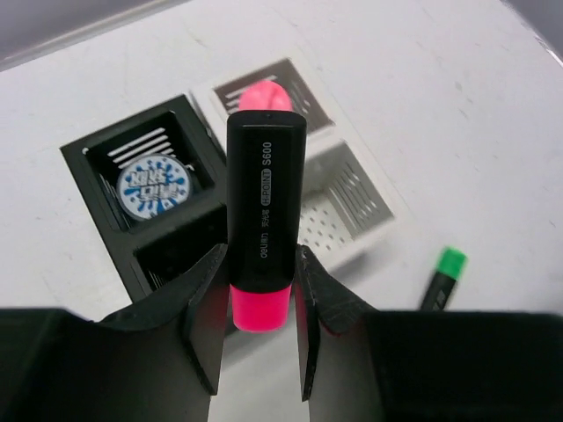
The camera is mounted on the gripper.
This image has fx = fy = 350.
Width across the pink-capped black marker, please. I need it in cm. About 2.5 centimeters.
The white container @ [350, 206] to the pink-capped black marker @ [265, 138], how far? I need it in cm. About 24.4 centimeters, straight-line.
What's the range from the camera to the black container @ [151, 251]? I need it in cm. Close to 25.7 centimeters.
